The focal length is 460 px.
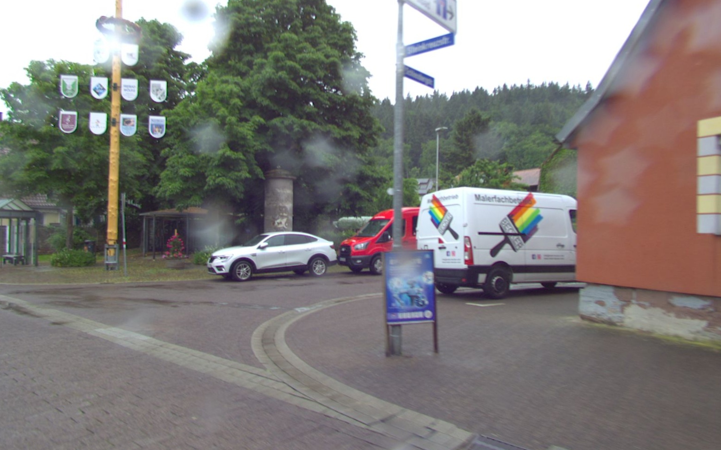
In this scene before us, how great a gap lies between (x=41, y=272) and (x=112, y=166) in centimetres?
497

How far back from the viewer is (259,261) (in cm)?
1486

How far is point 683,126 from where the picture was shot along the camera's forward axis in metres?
6.33

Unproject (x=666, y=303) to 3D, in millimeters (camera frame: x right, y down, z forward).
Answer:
(4088, 1024, 6543)

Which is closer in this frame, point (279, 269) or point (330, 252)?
point (279, 269)

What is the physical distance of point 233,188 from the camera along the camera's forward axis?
19.2 m

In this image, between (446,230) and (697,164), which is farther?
(446,230)

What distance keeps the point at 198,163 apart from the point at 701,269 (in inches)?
675

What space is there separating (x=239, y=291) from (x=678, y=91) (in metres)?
10.0

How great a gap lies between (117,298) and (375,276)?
8.64 m

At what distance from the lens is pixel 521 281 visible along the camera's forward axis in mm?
10866

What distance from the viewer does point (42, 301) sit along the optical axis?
10158 mm

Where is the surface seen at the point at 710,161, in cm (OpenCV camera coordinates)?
(432, -77, 609)

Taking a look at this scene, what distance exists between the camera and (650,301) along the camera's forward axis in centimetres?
673

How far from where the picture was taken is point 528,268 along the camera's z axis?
11.0 metres

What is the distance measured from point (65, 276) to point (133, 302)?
321 inches

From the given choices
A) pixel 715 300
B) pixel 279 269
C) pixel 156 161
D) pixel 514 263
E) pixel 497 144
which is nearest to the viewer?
pixel 715 300

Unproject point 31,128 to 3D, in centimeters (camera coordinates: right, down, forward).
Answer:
(-1380, -394, 1856)

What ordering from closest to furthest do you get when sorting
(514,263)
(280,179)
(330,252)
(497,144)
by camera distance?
(514,263), (330,252), (280,179), (497,144)

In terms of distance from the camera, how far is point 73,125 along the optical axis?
17.6 m

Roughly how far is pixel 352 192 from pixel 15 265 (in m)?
16.6

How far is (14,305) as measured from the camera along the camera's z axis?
9.42 m
